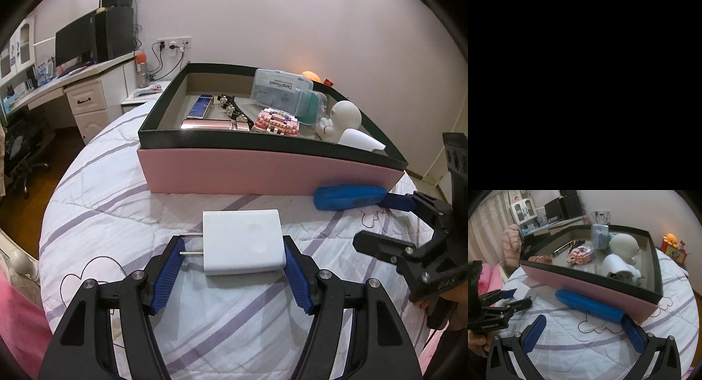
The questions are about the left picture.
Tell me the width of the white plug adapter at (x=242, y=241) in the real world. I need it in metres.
roughly 0.048m

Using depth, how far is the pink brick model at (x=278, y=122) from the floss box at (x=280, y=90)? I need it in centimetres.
I get 6.9cm.

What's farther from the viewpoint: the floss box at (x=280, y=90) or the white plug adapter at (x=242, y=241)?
I think the floss box.

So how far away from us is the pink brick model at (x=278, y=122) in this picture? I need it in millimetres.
Approximately 187mm.

